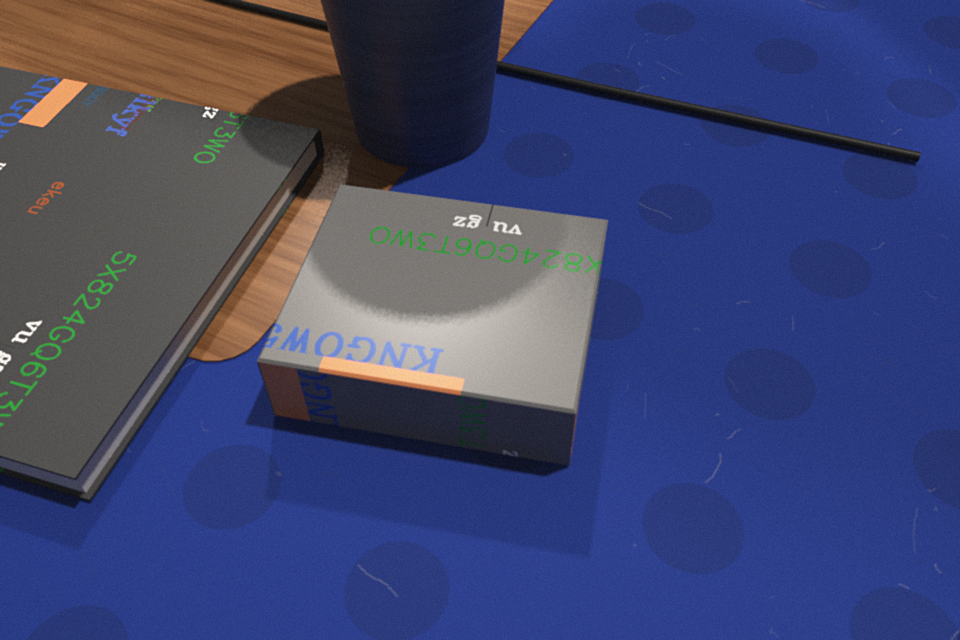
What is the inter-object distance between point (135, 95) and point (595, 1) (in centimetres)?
20.0

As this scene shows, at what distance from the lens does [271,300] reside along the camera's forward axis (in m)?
0.283

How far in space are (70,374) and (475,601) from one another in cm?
12.9

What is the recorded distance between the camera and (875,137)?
13.17 inches

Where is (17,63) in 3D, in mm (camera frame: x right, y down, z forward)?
(-191, -106, 370)

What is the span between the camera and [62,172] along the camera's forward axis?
12.05 inches

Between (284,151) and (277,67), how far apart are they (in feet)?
0.235

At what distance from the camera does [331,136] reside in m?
0.337

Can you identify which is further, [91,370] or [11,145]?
[11,145]

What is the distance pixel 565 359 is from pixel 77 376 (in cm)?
13.5

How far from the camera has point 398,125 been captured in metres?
0.308

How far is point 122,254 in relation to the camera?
28.0 cm

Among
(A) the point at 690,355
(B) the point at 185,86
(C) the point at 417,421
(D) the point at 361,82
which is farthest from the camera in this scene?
(B) the point at 185,86

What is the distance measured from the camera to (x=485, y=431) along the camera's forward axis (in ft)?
0.782

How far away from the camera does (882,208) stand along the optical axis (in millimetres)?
309

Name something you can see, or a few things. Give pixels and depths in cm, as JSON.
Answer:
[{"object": "box", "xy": [440, 323], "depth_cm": 24.3}]

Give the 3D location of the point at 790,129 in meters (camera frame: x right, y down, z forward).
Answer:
(0.115, -0.071, 0.332)
